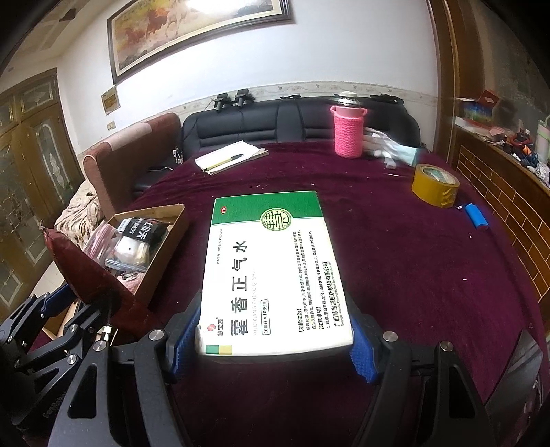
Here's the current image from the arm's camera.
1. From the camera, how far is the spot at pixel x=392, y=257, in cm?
approx. 25.5 cm
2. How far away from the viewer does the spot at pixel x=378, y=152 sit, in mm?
approx. 512 mm
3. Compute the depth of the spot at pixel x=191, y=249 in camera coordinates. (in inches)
approx. 12.4 in
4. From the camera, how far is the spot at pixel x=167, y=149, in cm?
approx. 151.7 cm
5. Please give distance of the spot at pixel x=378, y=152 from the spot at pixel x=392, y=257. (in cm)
approx. 39.7 cm
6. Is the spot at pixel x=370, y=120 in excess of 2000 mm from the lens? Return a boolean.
false
